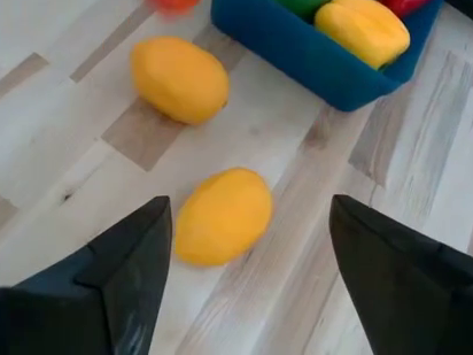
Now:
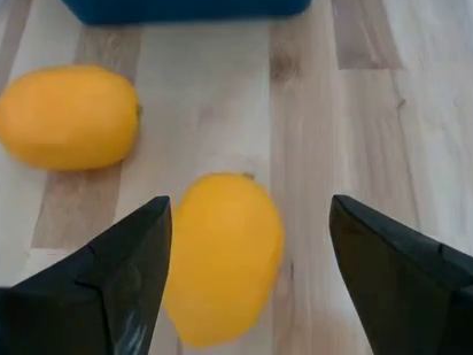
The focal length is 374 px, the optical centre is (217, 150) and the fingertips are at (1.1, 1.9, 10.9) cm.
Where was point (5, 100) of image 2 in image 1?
[154, 41]
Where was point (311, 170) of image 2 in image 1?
[294, 210]
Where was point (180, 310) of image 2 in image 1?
[186, 226]
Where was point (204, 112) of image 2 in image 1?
[253, 130]
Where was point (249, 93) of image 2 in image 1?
[287, 138]
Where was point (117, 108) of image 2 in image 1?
[215, 95]
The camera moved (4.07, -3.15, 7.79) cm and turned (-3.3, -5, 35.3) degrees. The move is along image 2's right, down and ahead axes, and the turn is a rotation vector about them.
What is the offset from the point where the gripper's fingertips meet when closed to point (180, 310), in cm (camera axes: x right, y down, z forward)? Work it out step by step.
Same point in image 1: (186, 226)
Lens distortion: small
With the camera's turn undone = (186, 226) rotated by (3.3, 5, -35.3) degrees = (260, 199)
Disparity in y = 199 - 310 = -111 px
Pixels from centre = 199 - 150 = 49 px
Depth = (focal length × move down - pixels from centre × move ahead) / disparity = (374 × (-3.15) - 49 × 7.79) / (-111) = (-1178.1 - 381.71) / (-111) = -1559.81 / (-111) = 14.1 cm
Right of the camera = (x - centre x) × depth / focal length = (180 - 217) × 14.1 / 374 = -1.4 cm
Down from the camera = (y - centre y) × depth / focal length = (310 - 150) × 14.1 / 374 = 6.0 cm
Offset = (right, down, depth) - fingertips = (-1.4, 6.0, 14.1) - (1.1, 1.9, 10.9) = (-2.5, 4.1, 3.2) cm
Would the fingertips close on that exact spot? no
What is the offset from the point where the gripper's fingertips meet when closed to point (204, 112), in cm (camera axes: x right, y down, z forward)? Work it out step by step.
Same point in image 1: (253, 130)
Lens distortion: small
With the camera's turn undone = (253, 130) rotated by (3.3, 5, -35.3) degrees = (259, 82)
Disparity in x = 259 - 204 = 55 px
Pixels from centre = 259 - 217 = 42 px
Depth = (focal length × move right - pixels from centre × move ahead) / disparity = (374 × 4.07 - 42 × 7.79) / 55 = (1522.18 - 327.18) / 55 = 1195 / 55 = 21.7 cm
Right of the camera = (x - centre x) × depth / focal length = (204 - 217) × 21.7 / 374 = -0.8 cm
Down from the camera = (y - centre y) × depth / focal length = (112 - 150) × 21.7 / 374 = -2.2 cm
Offset = (right, down, depth) - fingertips = (-0.8, -2.2, 21.7) - (1.1, 1.9, 10.9) = (-1.9, -4.1, 10.8) cm
Would the fingertips close on that exact spot? no
